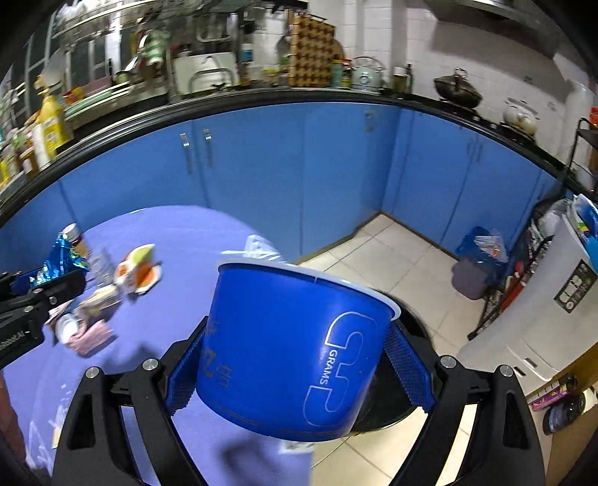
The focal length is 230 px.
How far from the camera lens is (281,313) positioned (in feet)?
0.22

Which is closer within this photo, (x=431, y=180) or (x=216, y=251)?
(x=216, y=251)

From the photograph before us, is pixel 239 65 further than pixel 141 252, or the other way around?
pixel 239 65

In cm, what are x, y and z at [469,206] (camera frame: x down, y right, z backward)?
(-24.9, 90.1, -94.2)

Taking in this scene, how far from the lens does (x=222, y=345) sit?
71 mm

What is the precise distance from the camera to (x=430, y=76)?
1070 mm

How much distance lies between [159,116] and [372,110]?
85.7 cm

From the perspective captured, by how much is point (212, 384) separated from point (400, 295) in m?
1.07

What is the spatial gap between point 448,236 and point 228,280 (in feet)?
4.55

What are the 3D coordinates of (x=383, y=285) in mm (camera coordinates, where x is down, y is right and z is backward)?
(152, 403, -1037)

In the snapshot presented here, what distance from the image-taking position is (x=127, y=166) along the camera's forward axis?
406 millimetres

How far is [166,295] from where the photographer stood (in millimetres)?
251

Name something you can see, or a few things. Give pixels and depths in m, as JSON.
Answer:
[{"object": "blue bag", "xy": [479, 262], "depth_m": 0.819}, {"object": "blue paper cup", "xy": [295, 350], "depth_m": 0.065}]

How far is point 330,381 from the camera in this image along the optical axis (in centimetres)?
6.5

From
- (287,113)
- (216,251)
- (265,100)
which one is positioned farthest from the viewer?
(287,113)

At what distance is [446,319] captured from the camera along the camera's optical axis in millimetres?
871

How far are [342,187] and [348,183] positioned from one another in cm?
4.3

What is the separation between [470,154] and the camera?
2.671 ft
